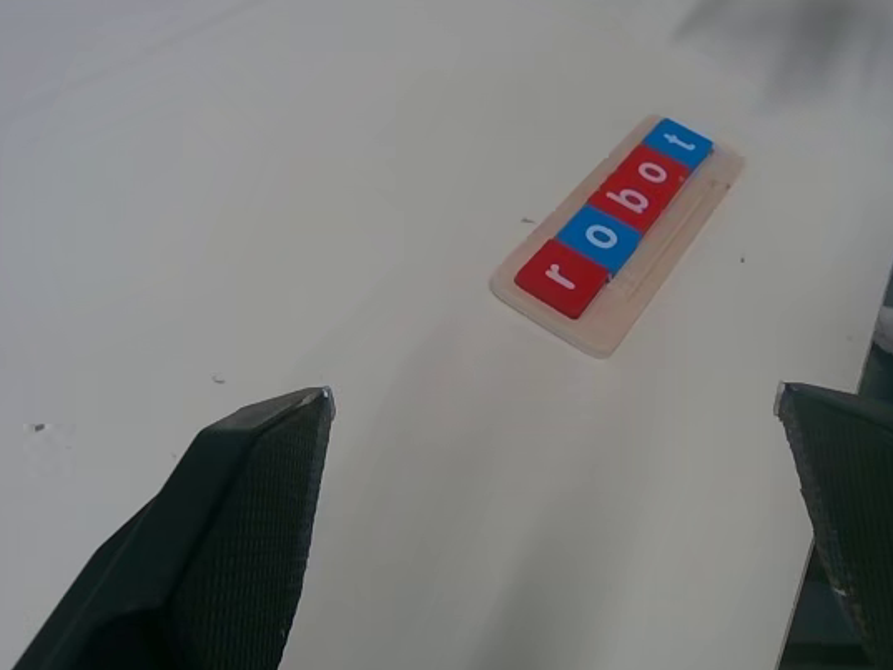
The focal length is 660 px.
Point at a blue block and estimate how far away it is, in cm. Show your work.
Pixel: (596, 235)
Edge pixels: (572, 218), (629, 257)
Size in the image = √((629 - 572)² + (257 - 218)²) = 69 px
Real size ≈ 3.1 cm
Distance = focal length × real size / size in the image = 660 × 3.1 / 69 = 29.7 cm
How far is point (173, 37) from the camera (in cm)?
34.8
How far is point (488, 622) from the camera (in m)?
0.198
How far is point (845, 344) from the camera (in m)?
0.294
